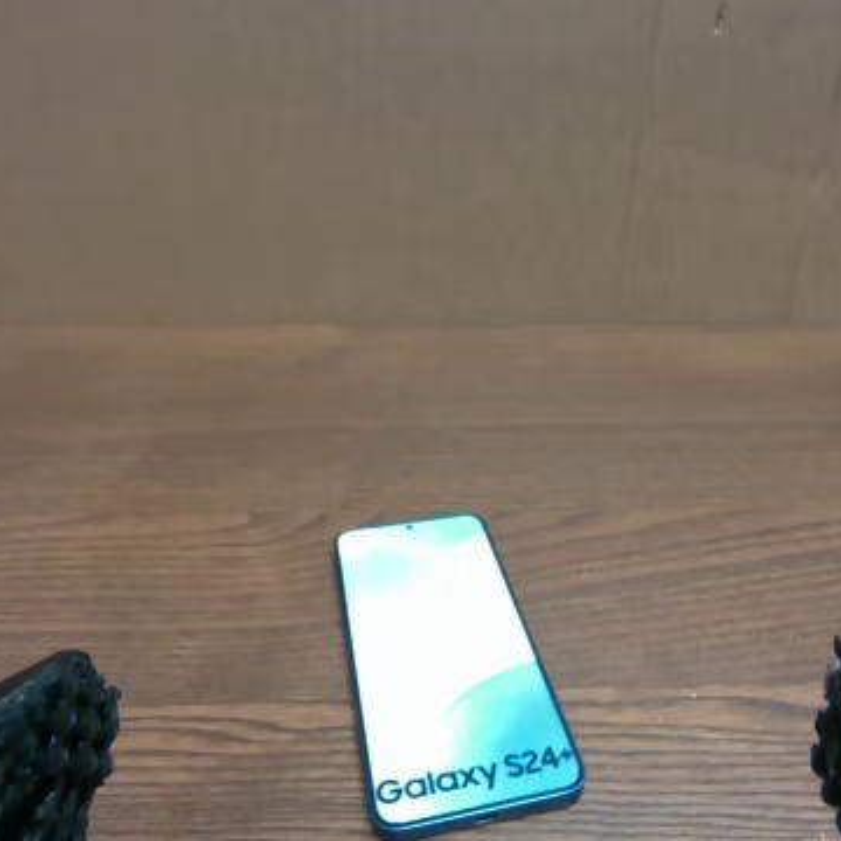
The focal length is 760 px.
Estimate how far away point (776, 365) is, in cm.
57.2
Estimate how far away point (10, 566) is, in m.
0.361
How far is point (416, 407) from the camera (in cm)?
50.4
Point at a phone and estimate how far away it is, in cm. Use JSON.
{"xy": [468, 746], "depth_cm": 27.2}
